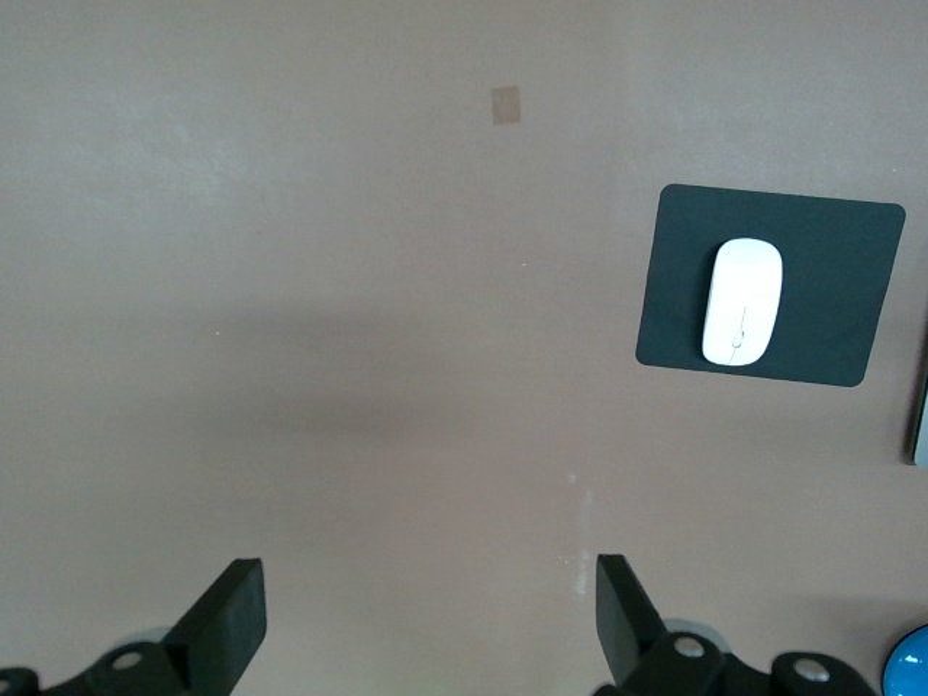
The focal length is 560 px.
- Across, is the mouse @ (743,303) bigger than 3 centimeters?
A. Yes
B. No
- A
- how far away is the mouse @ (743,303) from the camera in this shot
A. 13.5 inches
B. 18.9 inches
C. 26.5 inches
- B
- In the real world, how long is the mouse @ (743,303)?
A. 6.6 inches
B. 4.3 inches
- B
